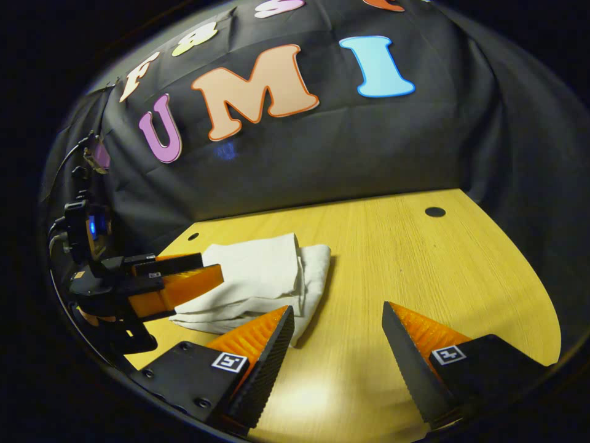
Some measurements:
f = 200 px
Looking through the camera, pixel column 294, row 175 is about 632 millimeters away.
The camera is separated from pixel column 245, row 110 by 519 millimeters.
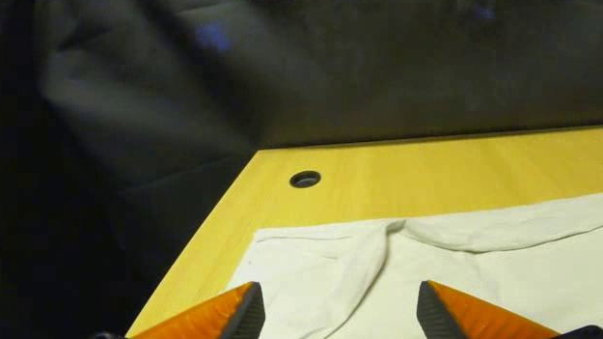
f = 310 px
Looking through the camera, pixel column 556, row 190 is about 323 millimeters away.
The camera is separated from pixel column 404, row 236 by 310 millimeters.
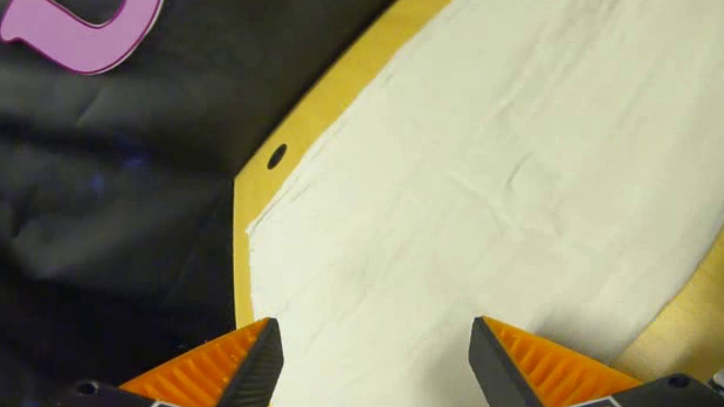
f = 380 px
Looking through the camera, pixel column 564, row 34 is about 236 millimeters away.
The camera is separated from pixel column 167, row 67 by 549 millimeters.
